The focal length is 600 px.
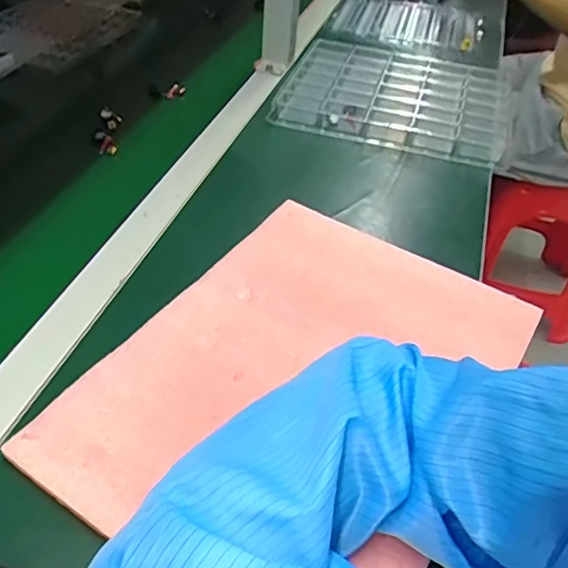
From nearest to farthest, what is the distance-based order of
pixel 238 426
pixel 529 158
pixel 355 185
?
1. pixel 238 426
2. pixel 355 185
3. pixel 529 158

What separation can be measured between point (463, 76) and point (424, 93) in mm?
72

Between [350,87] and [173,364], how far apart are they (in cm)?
46.8

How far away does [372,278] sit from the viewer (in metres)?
0.505

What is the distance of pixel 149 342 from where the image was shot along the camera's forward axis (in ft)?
1.476

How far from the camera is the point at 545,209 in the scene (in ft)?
4.355

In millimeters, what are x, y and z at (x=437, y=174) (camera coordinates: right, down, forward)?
(179, -128, 697)

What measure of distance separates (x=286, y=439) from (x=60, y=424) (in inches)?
6.59

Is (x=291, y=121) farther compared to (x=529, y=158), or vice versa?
(x=529, y=158)

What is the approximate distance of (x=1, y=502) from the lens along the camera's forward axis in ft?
1.201

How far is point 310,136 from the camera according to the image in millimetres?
713

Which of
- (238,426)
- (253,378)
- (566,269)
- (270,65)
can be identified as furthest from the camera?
(566,269)

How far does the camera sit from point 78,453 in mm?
381

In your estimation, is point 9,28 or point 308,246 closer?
point 308,246

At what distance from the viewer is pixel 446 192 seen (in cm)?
72.1

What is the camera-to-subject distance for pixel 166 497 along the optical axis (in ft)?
0.920

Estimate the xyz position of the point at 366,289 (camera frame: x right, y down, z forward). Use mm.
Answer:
(69, 5, 499)

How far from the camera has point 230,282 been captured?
1.645 ft

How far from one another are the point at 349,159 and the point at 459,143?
4.98 inches

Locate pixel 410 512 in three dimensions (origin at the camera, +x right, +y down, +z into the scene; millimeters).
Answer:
(68, 123, 322)

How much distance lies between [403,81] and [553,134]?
0.435 meters

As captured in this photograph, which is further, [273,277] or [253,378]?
[273,277]

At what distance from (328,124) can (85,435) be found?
471 mm
